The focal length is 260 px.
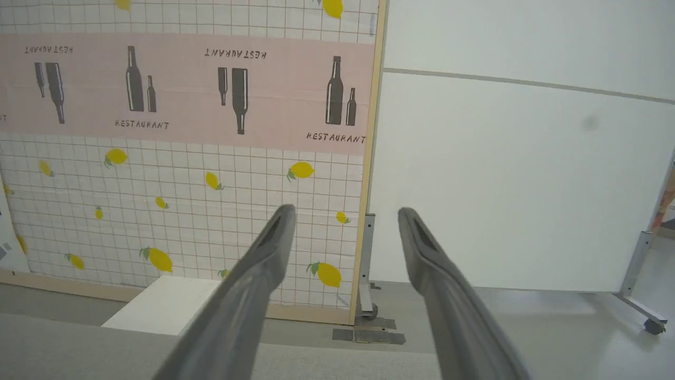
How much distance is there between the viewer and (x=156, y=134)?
0.786 m

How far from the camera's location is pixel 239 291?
0.067m

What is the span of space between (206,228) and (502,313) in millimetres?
1171

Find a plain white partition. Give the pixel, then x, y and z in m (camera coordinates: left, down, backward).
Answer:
(527, 184), at (-0.707, -0.016, -0.958)

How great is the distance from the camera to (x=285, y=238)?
0.092 metres

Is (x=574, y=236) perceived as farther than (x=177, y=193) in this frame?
Yes

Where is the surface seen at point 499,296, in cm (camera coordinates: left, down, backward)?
(-71.5, 47.6, -114.1)

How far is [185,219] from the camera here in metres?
0.852

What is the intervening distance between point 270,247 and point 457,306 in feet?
0.183

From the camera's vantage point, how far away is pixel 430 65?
0.877 metres

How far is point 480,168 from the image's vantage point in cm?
95.2

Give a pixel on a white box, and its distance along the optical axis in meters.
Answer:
[158,303], 0.779 meters

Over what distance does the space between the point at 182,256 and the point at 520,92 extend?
128.9cm

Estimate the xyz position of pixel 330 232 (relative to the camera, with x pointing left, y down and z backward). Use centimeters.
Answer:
(2.2, 13.8, -83.6)

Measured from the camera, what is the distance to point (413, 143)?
94.3 centimetres

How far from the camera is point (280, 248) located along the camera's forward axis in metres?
0.086

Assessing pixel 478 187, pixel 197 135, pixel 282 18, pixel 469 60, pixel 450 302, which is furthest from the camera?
pixel 478 187

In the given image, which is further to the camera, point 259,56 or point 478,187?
point 478,187

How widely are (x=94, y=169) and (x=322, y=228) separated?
766mm
